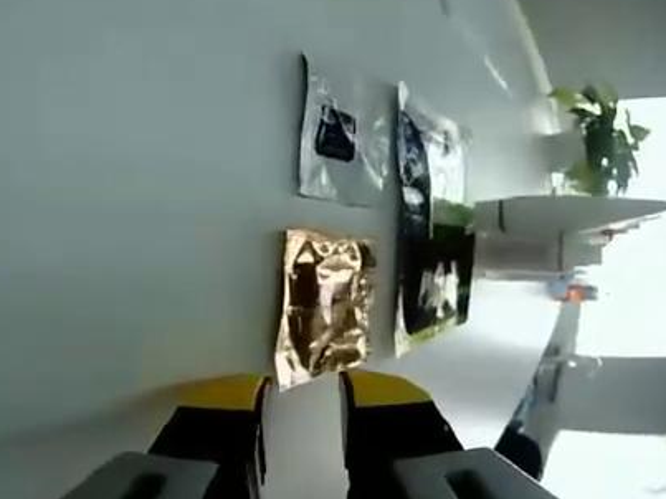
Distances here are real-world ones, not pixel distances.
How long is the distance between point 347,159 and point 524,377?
2.325 feet

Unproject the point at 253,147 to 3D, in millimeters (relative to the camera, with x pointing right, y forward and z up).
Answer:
(-28, 119, 36)

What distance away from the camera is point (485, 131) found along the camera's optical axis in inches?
12.93

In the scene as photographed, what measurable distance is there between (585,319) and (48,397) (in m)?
2.70

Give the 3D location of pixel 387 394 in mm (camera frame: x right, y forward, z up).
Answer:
(15, 90, -40)

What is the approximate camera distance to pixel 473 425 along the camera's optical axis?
14.18 inches

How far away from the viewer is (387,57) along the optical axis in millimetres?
183

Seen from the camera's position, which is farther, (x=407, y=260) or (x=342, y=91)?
(x=407, y=260)

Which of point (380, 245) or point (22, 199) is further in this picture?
point (380, 245)

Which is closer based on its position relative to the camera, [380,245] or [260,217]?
[260,217]

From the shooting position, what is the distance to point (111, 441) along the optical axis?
0.08 m

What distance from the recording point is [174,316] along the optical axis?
0.10 meters

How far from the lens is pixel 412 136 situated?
0.643 ft

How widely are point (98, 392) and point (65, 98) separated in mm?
85

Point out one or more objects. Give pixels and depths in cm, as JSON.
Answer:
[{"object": "silver sachet", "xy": [339, 131], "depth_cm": 15.0}, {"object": "dark green sachet", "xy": [435, 230], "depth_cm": 21.6}, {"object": "gold sachet", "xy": [326, 303], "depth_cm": 14.7}, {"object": "white table", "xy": [20, 147], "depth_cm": 6.0}]

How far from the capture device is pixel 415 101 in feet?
0.67

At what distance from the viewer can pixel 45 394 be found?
0.07 meters

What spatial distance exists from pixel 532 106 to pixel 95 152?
85.2cm
